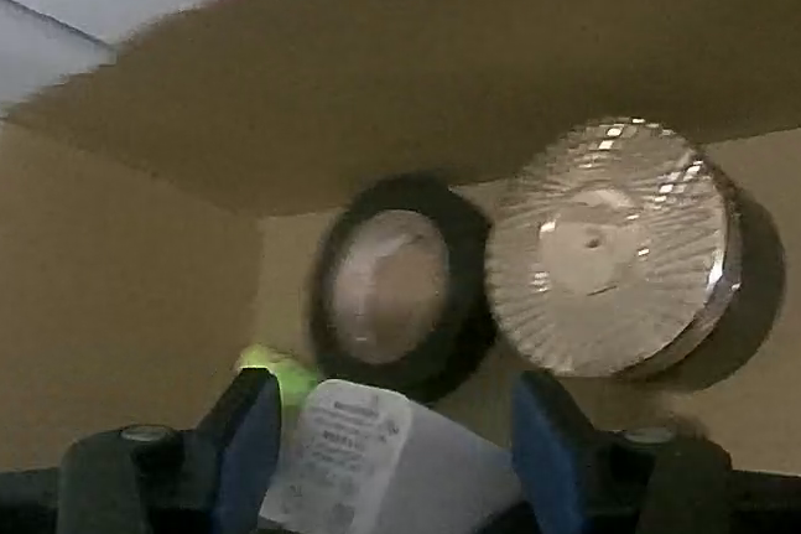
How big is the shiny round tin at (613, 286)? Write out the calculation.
True size ≈ 5.9 cm
Edges: (613, 118), (613, 378)
Size in pixels = 378 - 118 = 260 px
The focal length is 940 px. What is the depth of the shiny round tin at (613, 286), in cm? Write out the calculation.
Distance = focal length * true size / size in pixels = 940 * 5.9 / 260 = 21.3 cm
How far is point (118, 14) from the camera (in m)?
1.188
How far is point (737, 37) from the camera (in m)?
0.193
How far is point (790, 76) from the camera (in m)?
0.203
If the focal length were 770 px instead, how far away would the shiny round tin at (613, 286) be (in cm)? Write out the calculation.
Distance = focal length * true size / size in pixels = 770 * 5.9 / 260 = 17.5 cm
